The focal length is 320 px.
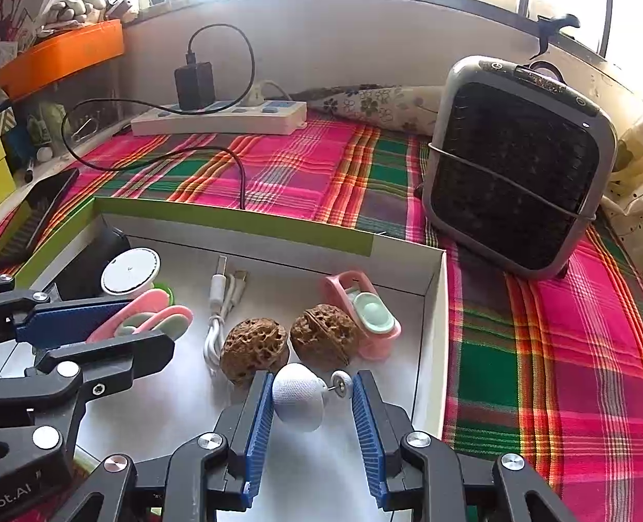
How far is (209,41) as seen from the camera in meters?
0.408

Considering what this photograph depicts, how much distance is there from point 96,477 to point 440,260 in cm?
16.4

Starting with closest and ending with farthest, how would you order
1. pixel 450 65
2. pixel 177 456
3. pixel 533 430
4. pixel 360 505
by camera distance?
pixel 177 456 → pixel 360 505 → pixel 533 430 → pixel 450 65

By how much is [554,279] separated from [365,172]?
193mm

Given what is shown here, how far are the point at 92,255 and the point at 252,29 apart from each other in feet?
1.400

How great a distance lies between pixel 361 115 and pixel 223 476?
422 millimetres

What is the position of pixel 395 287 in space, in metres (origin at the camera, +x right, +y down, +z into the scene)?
(0.042, 0.014, 0.175)

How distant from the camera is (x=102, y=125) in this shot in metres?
0.454

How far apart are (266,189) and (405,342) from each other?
0.564 feet

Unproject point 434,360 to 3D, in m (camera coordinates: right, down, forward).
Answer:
(0.047, 0.040, 0.120)

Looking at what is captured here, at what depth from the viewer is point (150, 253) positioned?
149 mm

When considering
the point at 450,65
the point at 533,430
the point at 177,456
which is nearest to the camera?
the point at 177,456

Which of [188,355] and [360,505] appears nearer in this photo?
[360,505]

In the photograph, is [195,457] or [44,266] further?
[44,266]

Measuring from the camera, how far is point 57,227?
0.226 m

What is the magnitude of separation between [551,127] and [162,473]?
0.739 feet

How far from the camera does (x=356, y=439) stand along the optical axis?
11.6 centimetres

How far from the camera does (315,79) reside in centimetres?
42.2

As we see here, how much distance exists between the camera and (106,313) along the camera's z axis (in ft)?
0.366

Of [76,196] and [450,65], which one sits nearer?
[76,196]

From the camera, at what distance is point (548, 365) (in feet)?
0.472

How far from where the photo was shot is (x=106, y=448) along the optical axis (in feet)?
0.332

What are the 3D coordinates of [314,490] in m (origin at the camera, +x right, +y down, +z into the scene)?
(-0.002, 0.088, 0.100)
